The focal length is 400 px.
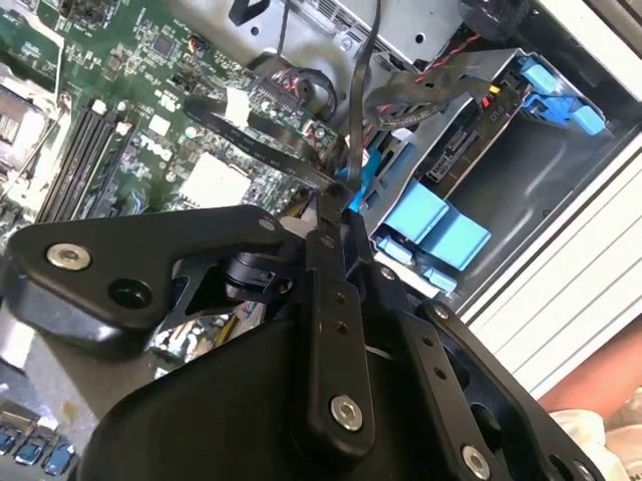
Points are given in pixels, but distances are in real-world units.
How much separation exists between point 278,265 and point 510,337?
15.96 inches

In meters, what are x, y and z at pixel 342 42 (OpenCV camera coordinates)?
(0.017, -0.150, 0.300)

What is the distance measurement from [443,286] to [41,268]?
0.619 feet

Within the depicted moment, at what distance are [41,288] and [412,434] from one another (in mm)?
68

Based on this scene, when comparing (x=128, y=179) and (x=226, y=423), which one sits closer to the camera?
(x=226, y=423)

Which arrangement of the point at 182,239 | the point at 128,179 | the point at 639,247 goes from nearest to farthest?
the point at 182,239
the point at 128,179
the point at 639,247

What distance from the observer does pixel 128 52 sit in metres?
0.287

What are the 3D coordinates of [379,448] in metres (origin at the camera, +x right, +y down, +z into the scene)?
(0.010, 0.036, 0.068)

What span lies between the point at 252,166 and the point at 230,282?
0.232 meters

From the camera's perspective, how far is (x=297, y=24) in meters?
0.294

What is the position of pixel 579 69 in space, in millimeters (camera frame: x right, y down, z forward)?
(115, -75, 174)

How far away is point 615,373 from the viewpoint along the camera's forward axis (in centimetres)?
46.1

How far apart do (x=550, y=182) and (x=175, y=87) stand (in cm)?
26.3

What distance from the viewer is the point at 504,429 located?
89mm

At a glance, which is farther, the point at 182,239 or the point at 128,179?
the point at 128,179

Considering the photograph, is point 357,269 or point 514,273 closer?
point 357,269

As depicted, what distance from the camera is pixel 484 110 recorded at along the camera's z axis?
180 millimetres

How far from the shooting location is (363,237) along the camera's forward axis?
141 mm

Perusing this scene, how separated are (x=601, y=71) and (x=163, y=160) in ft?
0.951

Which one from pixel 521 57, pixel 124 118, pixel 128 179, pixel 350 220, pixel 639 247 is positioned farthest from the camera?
pixel 639 247

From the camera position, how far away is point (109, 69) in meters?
0.291

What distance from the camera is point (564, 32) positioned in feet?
0.523

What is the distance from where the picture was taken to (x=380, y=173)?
0.245 meters
